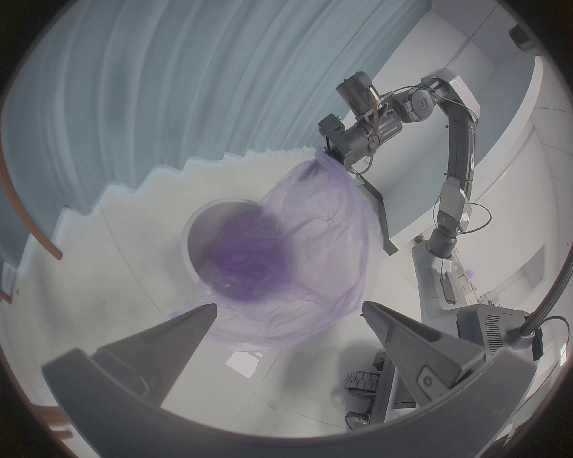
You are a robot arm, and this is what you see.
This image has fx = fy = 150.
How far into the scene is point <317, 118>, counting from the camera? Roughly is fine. About 1202 mm
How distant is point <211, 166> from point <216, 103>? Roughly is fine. About 316 mm
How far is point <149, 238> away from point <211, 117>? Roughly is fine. About 546 mm
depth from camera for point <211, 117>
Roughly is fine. About 539 mm
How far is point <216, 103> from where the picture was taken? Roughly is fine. About 496 mm
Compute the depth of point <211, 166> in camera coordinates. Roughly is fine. About 721 mm
